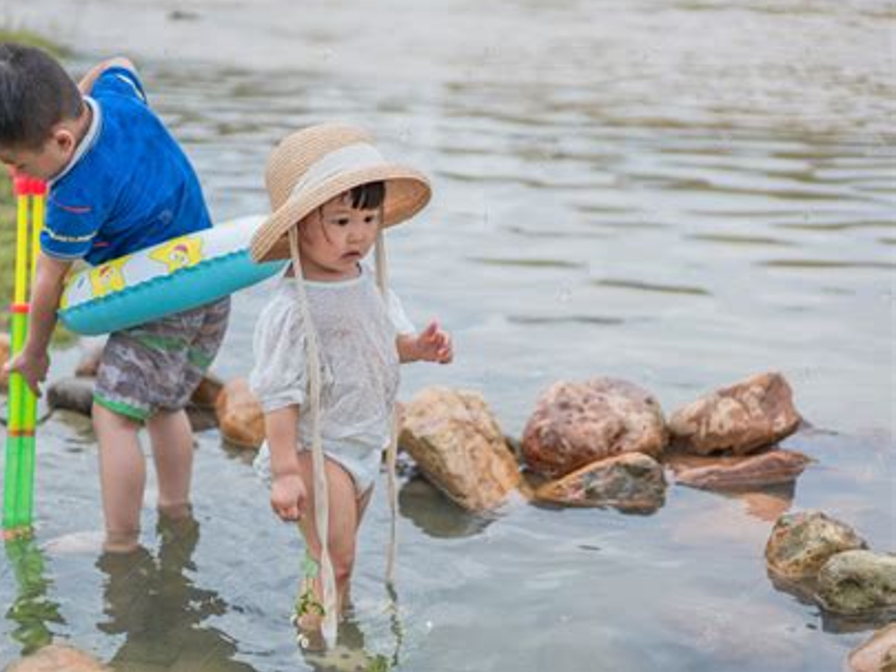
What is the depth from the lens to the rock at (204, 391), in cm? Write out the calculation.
Opposite edges: (212, 373), (198, 410)
Physical size across the view ≈ 17.0 cm
Size in pixels = √((212 − 198)² + (410 − 373)²) = 40 px
Focal length ≈ 1470 px
Depth = focal length × physical size / size in pixels = 1470 × 17.0 / 40 = 624.8 cm
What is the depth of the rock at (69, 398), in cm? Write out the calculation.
Opposite edges: (45, 396), (93, 396)
Physical size across the view ≈ 19.9 cm
Size in pixels = 93 − 45 = 48 px
Depth = focal length × physical size / size in pixels = 1470 × 19.9 / 48 = 609.4 cm
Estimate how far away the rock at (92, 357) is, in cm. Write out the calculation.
Opposite edges: (96, 336), (83, 377)
Physical size across the view ≈ 18.8 cm
Size in pixels = √((96 − 83)² + (377 − 336)²) = 43 px
Depth = focal length × physical size / size in pixels = 1470 × 18.8 / 43 = 642.7 cm
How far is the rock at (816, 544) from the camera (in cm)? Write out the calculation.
Opposite edges: (765, 545), (866, 545)
Physical size across the view ≈ 31.6 cm
Size in pixels = 866 − 765 = 101 px
Depth = focal length × physical size / size in pixels = 1470 × 31.6 / 101 = 459.9 cm
